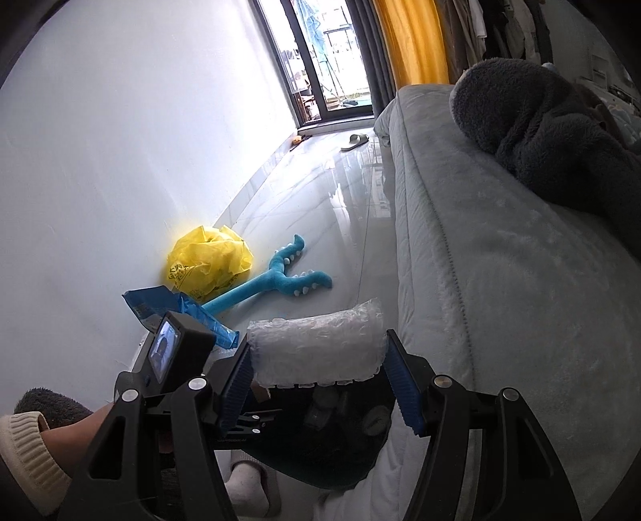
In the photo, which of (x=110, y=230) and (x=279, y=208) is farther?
(x=279, y=208)

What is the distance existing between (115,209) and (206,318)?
516mm

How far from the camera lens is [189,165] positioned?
92.0 centimetres

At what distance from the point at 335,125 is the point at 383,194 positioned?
1.20 m

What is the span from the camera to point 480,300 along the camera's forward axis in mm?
153

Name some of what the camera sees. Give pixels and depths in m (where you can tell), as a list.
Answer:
- white wall (140, 140): 0.658 m
- bright glass door (325, 60)
- grey bed (501, 281): 0.152 m

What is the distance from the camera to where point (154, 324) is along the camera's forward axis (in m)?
0.56

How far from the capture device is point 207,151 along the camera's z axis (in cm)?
102.1

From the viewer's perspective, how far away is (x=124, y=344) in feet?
2.07

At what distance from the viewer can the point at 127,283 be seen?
0.67 metres

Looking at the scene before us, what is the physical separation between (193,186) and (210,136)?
0.982ft

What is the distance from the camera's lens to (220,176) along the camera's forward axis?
112.1 centimetres

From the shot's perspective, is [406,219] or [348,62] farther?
[348,62]

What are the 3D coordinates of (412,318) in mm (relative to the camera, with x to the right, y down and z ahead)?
(96, 50, 238)

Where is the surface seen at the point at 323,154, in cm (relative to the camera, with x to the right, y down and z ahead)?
(2.2, -79.5, 155.5)

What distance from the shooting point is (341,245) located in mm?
894

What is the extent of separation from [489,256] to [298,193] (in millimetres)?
1182

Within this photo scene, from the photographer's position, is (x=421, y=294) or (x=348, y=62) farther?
(x=348, y=62)
